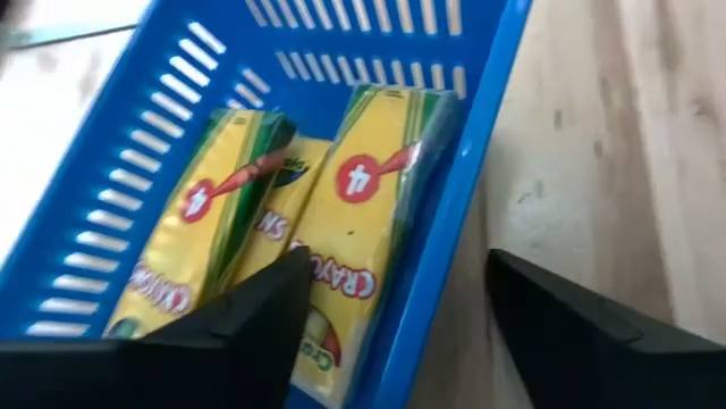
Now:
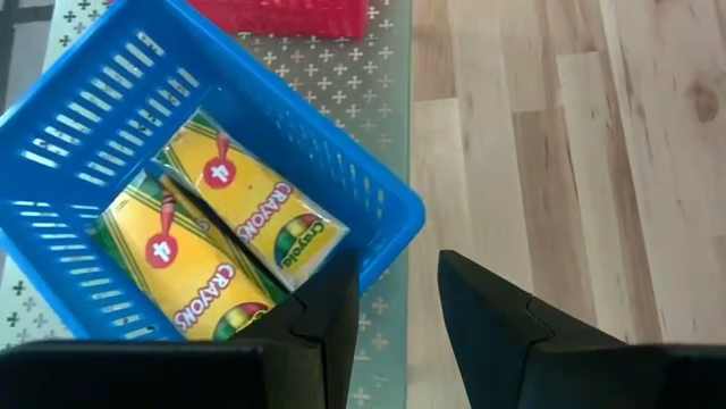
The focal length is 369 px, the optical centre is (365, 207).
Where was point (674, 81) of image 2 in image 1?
out of view
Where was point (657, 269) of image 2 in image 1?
out of view
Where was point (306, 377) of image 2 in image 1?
on the gripper
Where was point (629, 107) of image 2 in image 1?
[668, 73]
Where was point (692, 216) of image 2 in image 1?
out of view
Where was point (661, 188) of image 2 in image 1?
out of view
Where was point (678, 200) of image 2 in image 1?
out of view
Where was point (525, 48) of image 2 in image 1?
out of view
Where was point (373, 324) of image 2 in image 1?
out of view
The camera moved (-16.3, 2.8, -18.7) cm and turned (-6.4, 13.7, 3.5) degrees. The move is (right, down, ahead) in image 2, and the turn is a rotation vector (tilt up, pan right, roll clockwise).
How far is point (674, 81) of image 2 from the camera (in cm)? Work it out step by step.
In image 1: out of view, so can't triangulate
Depth by eye ≈ 30.4 cm
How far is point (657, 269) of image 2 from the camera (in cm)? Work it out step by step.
In image 1: out of view, so can't triangulate
Depth by eye ≈ 28.0 cm
